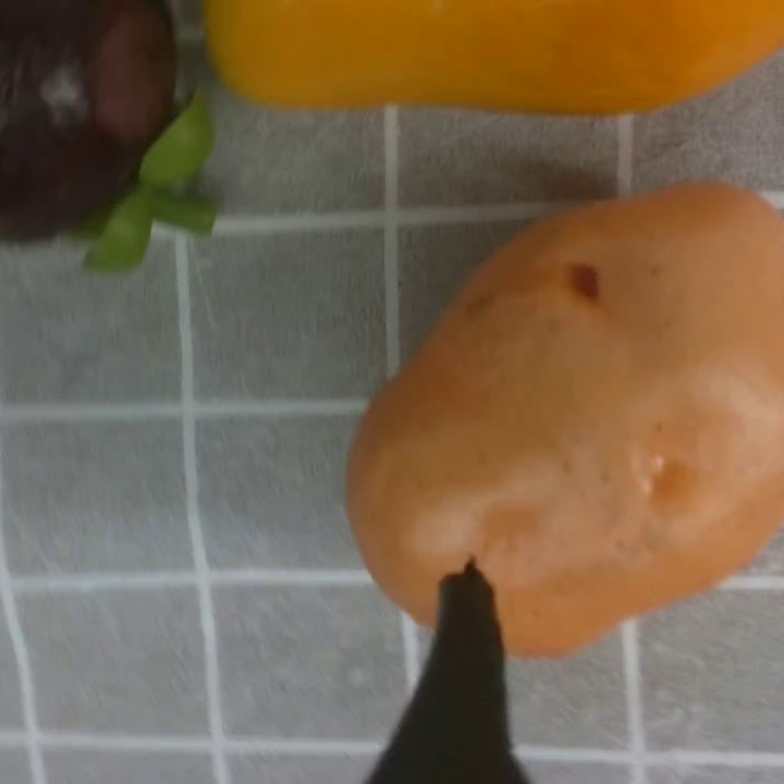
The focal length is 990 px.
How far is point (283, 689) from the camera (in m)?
0.234
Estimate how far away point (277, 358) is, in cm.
22.3
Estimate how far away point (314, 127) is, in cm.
21.6
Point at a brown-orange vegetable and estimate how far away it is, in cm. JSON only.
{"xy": [603, 426], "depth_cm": 15.2}
